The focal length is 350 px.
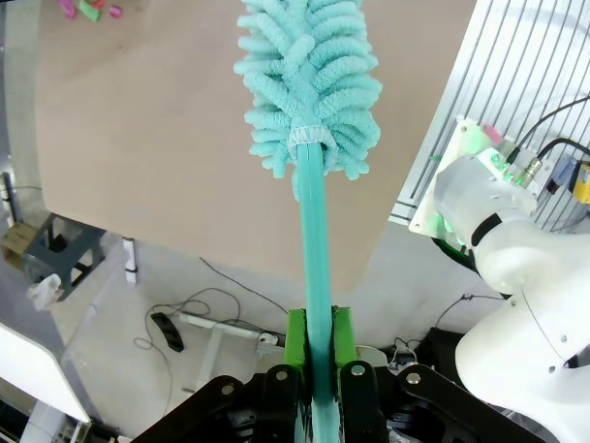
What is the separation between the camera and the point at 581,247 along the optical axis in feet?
0.97

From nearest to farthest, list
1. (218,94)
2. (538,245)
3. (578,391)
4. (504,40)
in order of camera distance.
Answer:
(578,391), (538,245), (218,94), (504,40)

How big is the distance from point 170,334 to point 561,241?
217.5cm

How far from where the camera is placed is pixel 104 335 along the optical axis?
2252 mm

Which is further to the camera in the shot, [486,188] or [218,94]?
[486,188]

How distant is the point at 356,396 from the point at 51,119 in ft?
1.94

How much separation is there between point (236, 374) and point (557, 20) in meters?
2.43

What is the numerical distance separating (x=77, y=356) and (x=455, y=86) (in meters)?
3.29

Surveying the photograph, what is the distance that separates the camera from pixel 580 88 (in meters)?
0.48

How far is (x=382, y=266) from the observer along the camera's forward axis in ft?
5.33

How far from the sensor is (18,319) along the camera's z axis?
237.8cm

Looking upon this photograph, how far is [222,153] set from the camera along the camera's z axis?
0.48 m

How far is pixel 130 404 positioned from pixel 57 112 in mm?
3342

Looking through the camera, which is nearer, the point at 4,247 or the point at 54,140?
the point at 54,140

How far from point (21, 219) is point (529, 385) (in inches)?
97.67

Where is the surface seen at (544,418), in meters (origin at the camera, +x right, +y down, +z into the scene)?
(0.289, 0.226, 0.286)

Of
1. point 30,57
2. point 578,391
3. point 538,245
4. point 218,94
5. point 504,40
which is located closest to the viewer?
point 578,391

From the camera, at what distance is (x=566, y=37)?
434mm

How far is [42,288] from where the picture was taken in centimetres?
130.7

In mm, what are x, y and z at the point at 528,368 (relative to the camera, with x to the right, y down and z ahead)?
(258, 162, 304)

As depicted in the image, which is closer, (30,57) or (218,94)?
(218,94)

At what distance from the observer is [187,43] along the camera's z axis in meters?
0.40

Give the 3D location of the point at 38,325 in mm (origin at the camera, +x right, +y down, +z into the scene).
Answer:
(-2212, 877, 2364)
